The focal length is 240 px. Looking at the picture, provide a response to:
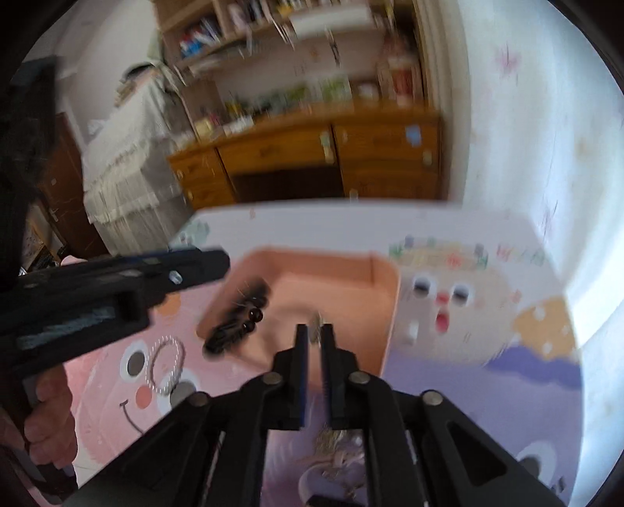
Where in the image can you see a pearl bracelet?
(166, 365)

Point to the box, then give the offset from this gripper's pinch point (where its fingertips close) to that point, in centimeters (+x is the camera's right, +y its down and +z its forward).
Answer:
[351, 273], offset (4.0, -3.1, 12.2)

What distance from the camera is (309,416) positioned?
0.177 m

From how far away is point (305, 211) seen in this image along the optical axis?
0.390m

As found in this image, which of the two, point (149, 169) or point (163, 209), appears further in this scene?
point (163, 209)

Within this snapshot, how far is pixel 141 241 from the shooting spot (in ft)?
4.478

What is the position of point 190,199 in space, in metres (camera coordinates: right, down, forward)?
(-0.652, -0.367, 1.110)

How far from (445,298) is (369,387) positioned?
0.194 meters

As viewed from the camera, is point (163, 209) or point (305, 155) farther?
point (163, 209)

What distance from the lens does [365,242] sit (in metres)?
0.308

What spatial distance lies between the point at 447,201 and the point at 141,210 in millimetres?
1557

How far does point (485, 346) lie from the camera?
17.6cm

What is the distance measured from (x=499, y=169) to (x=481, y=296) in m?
0.260

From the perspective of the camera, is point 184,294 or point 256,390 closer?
point 256,390

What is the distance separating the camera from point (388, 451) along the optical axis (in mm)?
45

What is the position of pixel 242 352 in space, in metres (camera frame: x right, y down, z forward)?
(-0.074, 0.088, 0.232)

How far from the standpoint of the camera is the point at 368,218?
341 mm

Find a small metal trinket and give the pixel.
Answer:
[317,322]

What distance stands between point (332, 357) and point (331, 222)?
11.13 inches

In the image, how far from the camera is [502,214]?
28.8 cm
